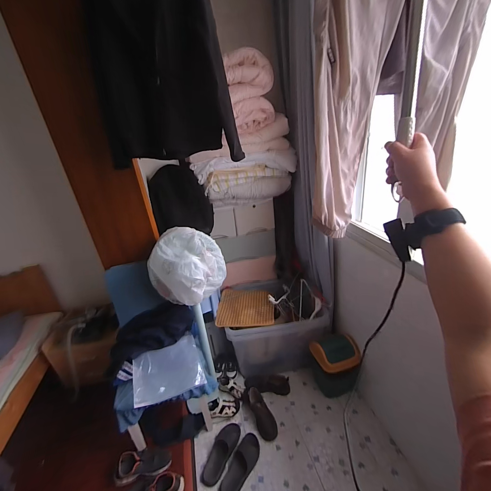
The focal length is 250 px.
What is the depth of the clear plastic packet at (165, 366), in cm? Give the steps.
Opposite edges: (133, 386), (202, 356)
Physical size parallel to the image plane ≈ 39.9 cm
Size in the image = √((202 − 133)² + (386 − 356)²) = 75 px
Depth = focal length × physical size ÷ size in the image = 250 × 39.9 ÷ 75 = 133.0 cm
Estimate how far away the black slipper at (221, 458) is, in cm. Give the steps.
Opposite edges: (235, 423), (204, 485)
Physical size parallel to the image plane ≈ 38.4 cm
Size in the image = √((235 − 204)² + (485 − 423)²) = 69 px
Depth = focal length × physical size ÷ size in the image = 250 × 38.4 ÷ 69 = 139.1 cm
